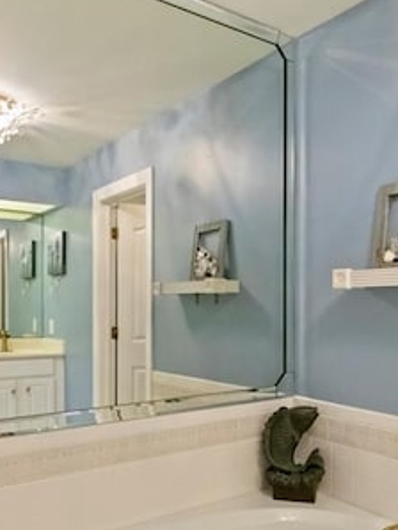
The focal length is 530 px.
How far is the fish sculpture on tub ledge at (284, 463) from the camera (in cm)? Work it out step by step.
Opposite edges: (289, 407), (296, 502)
True span ≈ 35.6 cm
Span in pixels = √((296 - 289)² + (502 - 407)²) = 95 px
Depth = focal length · true span / span in pixels = 530 · 35.6 / 95 = 198.6 cm
